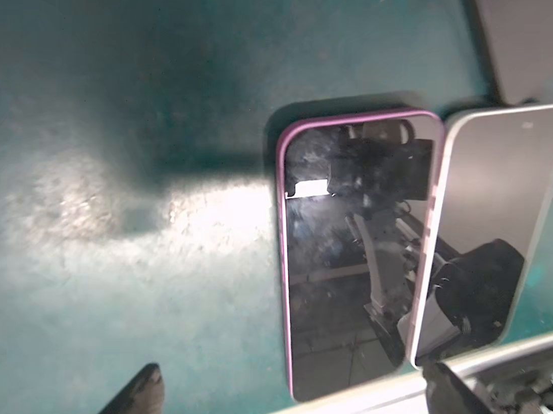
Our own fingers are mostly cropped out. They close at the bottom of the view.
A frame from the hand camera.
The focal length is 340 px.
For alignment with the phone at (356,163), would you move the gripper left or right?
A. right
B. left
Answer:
A
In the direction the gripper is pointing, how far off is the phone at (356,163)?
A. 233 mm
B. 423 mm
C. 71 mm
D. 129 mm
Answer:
C
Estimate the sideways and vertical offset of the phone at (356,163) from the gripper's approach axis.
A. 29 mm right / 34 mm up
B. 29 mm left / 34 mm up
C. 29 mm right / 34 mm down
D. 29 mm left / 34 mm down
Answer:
A
